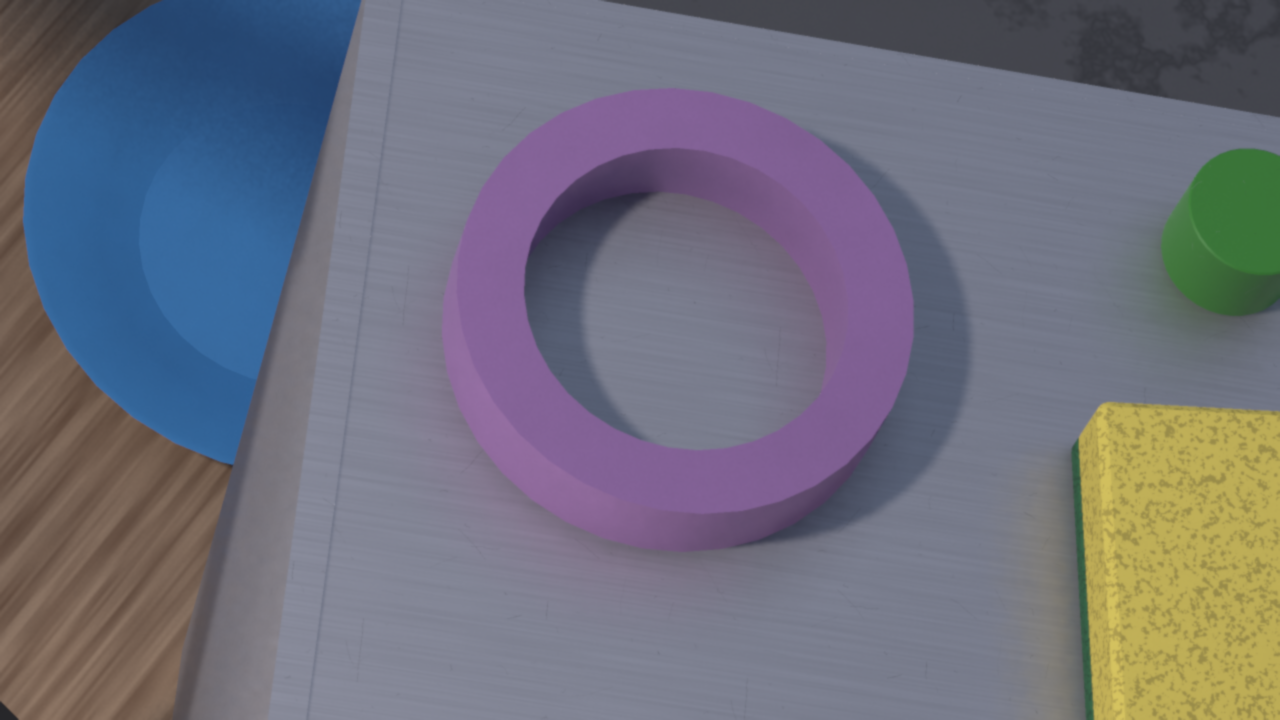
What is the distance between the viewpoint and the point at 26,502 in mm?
1639

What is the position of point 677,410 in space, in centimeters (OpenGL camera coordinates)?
(0.9, -1.2, -117.2)

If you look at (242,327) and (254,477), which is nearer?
(254,477)

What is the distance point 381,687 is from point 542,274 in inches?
4.37

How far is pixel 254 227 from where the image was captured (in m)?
1.688

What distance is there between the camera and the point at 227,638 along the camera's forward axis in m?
1.356

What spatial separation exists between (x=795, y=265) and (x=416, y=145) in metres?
0.094

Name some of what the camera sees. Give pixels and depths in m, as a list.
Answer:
- cylinder (1228, 234): 1.188 m

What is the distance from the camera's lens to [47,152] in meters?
1.666

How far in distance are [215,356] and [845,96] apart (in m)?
0.497

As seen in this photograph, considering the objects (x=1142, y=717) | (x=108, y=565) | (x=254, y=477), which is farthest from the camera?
(x=108, y=565)

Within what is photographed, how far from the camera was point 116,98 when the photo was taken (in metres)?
1.686

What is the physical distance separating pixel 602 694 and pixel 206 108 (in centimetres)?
59.9

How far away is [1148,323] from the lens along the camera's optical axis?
120.3 centimetres

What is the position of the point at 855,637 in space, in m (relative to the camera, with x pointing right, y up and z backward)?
(0.050, -0.064, -1.157)

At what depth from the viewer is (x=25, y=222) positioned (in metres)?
1.654

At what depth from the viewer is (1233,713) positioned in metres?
1.138

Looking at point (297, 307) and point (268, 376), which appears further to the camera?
point (268, 376)
